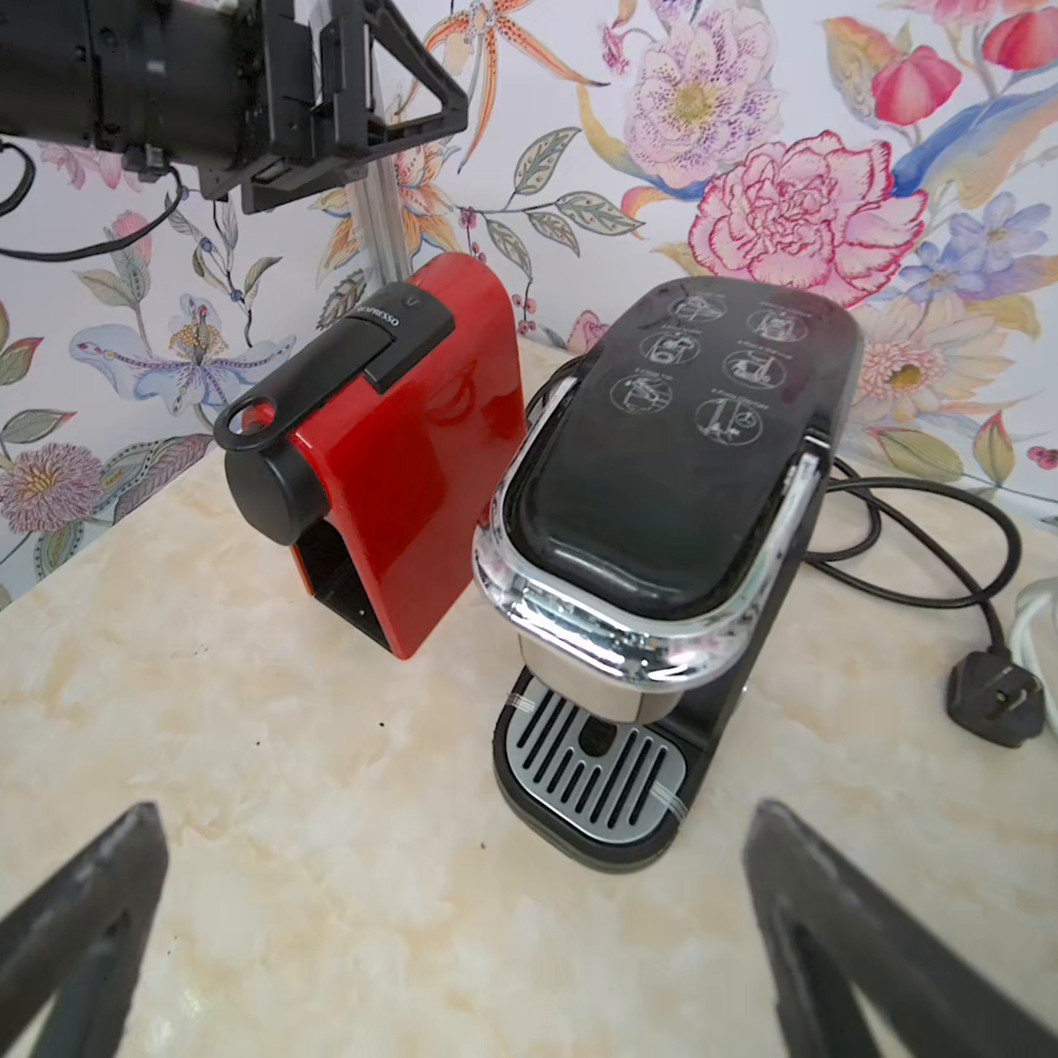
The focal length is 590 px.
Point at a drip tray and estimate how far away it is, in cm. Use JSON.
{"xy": [599, 769], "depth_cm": 35.2}
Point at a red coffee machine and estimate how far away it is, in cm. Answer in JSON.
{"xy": [370, 443], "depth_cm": 32.3}
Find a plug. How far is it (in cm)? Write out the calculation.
Location: (994, 696)
Edges: (977, 734), (1016, 665)
Span in pixels = √((1016 − 977)² + (734 − 665)²) = 79 px
Physical span ≈ 4.8 cm
Depth = focal length × physical span / span in pixels = 590 × 4.8 / 79 = 35.8 cm
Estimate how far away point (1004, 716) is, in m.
0.34
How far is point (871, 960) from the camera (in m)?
0.07
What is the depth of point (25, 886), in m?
0.37
